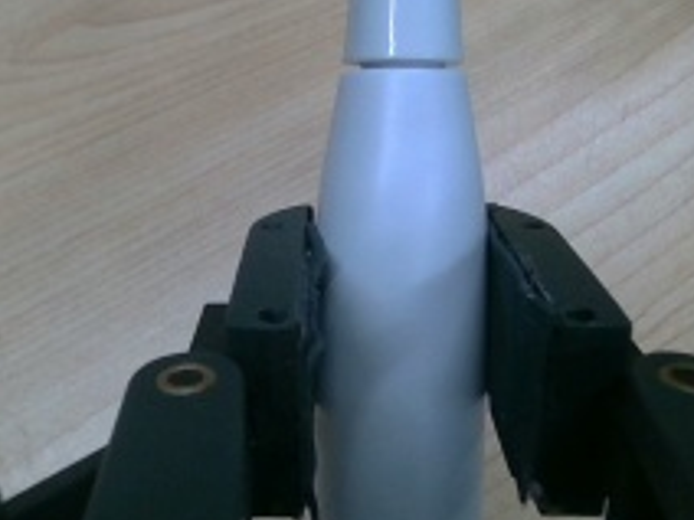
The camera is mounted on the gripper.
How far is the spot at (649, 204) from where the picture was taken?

Somewhere near 7.6 inches.

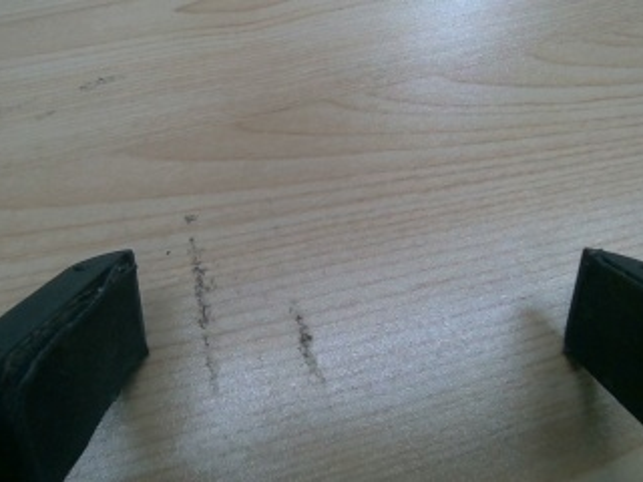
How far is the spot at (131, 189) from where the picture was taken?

Somewhere near 4.4 inches.

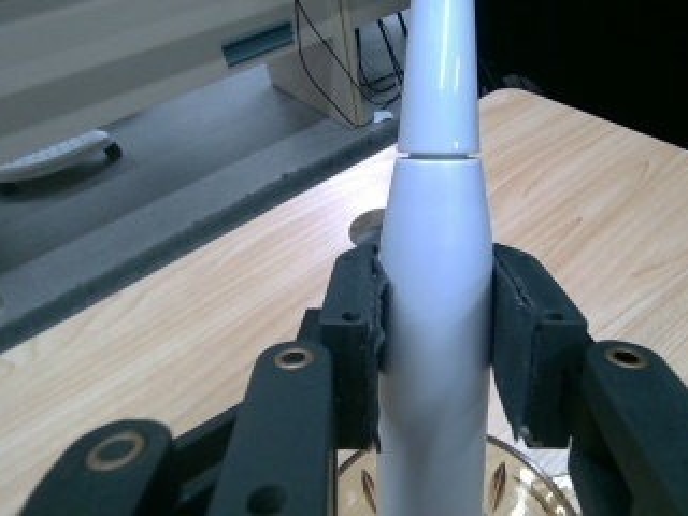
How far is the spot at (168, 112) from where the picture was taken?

Somewhere near 74.0 inches.

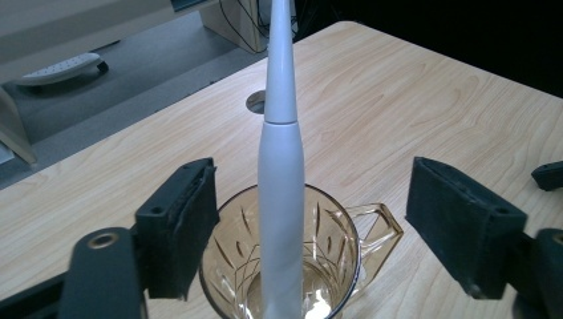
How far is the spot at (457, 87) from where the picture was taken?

Somewhere near 14.2 inches.

